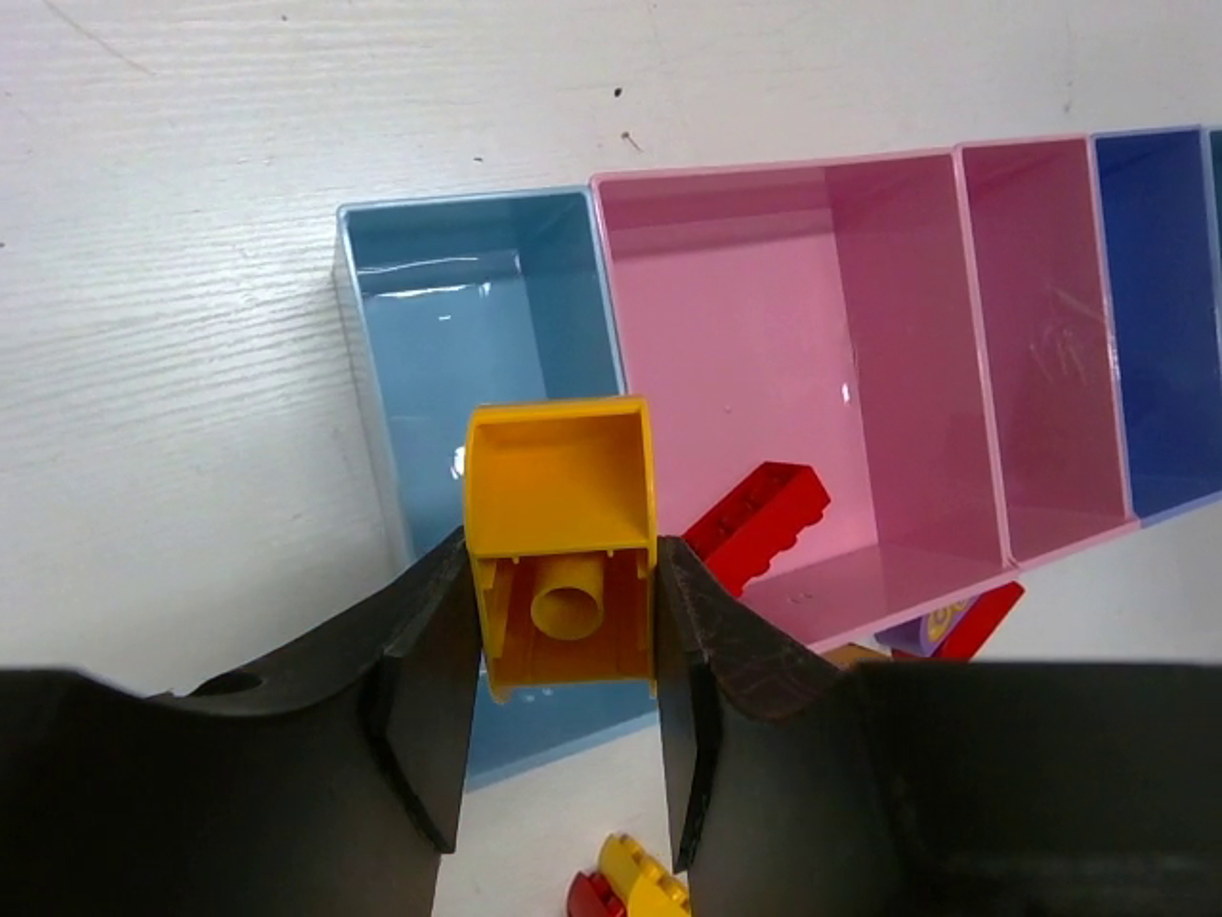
<question>If this photo were rotated 90 degrees clockwise, would the wide pink bin seen at (795,314) end up nearer the bottom or top?</question>
<answer>bottom</answer>
<question>If the camera were centred on the red lego seen at (757,520) and should pan to centre the yellow lego seen at (558,514), which pan direction would be an error, left or right?</question>
<answer>right</answer>
<question>Swiping on a touchscreen showing this image from the yellow lego seen at (558,514) straight over to the red lego seen at (757,520), would the swipe go right or left?</question>
<answer>right</answer>
<question>Would the wide pink bin seen at (795,314) get closer to the centre if the camera's view shifted left?</question>
<answer>no</answer>
<question>Would an on-camera flash light the yellow lego seen at (558,514) less strongly than the red lego seen at (757,520)?</question>
<answer>no</answer>
